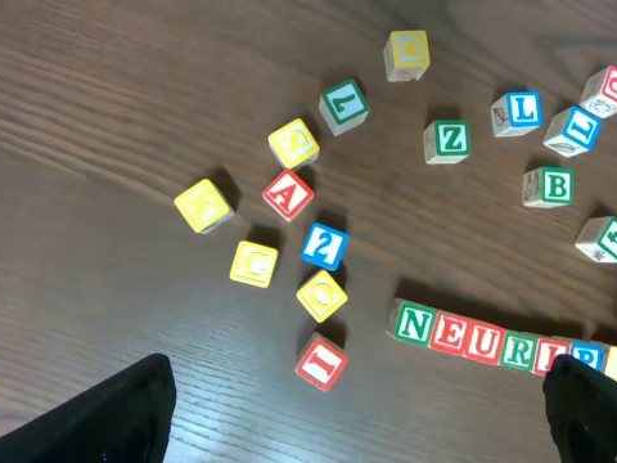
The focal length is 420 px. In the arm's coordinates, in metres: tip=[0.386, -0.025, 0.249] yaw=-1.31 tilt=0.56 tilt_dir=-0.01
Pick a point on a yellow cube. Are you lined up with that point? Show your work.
Yellow cube: at (320, 295)
Going straight down, the gripper lands at: (305, 300)
Error right in the picture ~ 0.011 m
Error up in the picture ~ 0.003 m
Picture right, in the arm's axes = (cos(yaw), sin(yaw)) = (cos(-1.31), sin(-1.31)) = (0.258, -0.966)
Picture up, in the arm's axes = (-sin(yaw), cos(yaw)) = (0.966, 0.258)
Move = error right * picture right + error up * picture up = 0.011 * (0.258, -0.966) + 0.003 * (0.966, 0.258) = (0.006, -0.010) m
Goal = tip + move = (0.386, -0.025) + (0.006, -0.010) = (0.392, -0.035) m
Distance to move = sqrt(0.006**2 + (-0.010)**2) = 0.012 m
Lined up (within 0.02 m)? 0.012 < 0.02, so yes
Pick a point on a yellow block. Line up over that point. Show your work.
Yellow block: at (255, 259)
Going straight down, the gripper lands at: (305, 300)
Error right in the picture ~ -0.039 m
Error up in the picture ~ 0.030 m
Picture right, in the arm's axes = (cos(yaw), sin(yaw)) = (cos(-1.31), sin(-1.31)) = (0.258, -0.966)
Picture up, in the arm's axes = (-sin(yaw), cos(yaw)) = (0.966, 0.258)
Move = error right * picture right + error up * picture up = -0.039 * (0.258, -0.966) + 0.030 * (0.966, 0.258) = (0.019, 0.045) m
Goal = tip + move = (0.386, -0.025) + (0.019, 0.045) = (0.405, 0.020) m
Distance to move = sqrt(0.019**2 + 0.045**2) = 0.049 m
Already lined up (within 0.02 m)? 0.049 >= 0.02, so no
